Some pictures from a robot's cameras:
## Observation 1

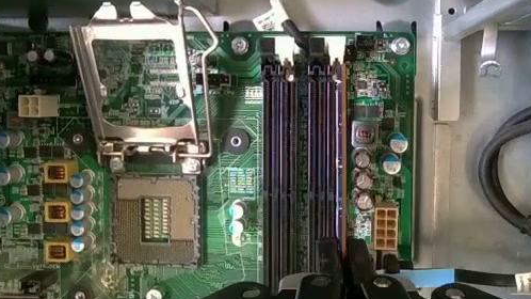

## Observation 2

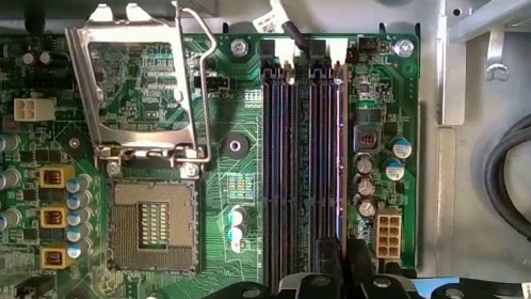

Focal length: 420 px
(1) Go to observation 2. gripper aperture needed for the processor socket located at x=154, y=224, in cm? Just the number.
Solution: 4.0
